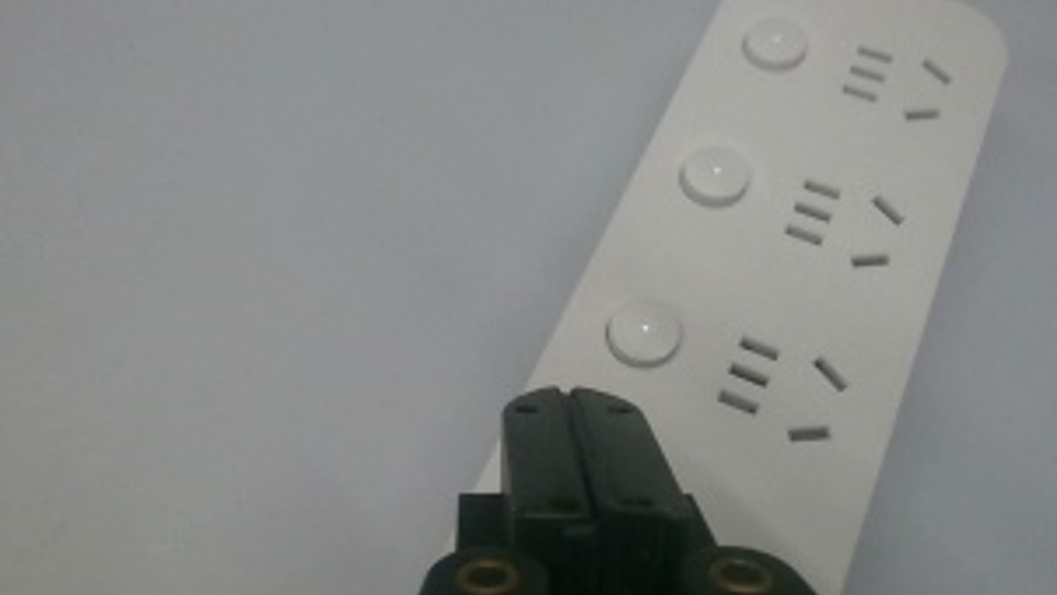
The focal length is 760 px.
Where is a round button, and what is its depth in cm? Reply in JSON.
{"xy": [645, 334], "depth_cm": 15.3}
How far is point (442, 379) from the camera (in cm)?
18.7
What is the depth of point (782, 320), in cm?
15.4
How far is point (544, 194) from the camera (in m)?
0.207
